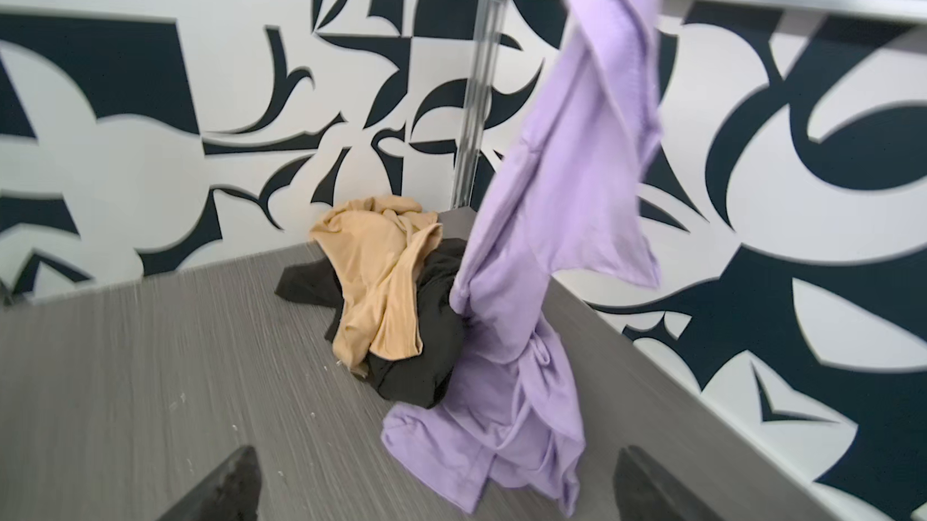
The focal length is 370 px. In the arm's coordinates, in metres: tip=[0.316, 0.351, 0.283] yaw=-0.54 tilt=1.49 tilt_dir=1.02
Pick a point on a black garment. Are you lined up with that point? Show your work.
Black garment: pixel (416, 369)
Where the gripper would land if it went straight down: below the image
Gap right in the image ≈ 0.005 m
Gap up in the image ≈ 0.187 m
Image right, in the arm's axes = (cos(yaw), sin(yaw)) = (cos(-0.54), sin(-0.54)) = (0.858, -0.514)
Image up, in the arm's axes = (-sin(yaw), cos(yaw)) = (0.514, 0.858)
Move = gap right × image right + gap up × image up = 0.005 × (0.858, -0.514) + 0.187 × (0.514, 0.858) = (0.100, 0.158) m
Target = tip + move = (0.316, 0.351) + (0.100, 0.158) = (0.416, 0.509) m
Distance to move = √(0.100² + 0.158²) = 0.187 m
Lined up (within 0.02 m)? 0.187 ≥ 0.02, so no
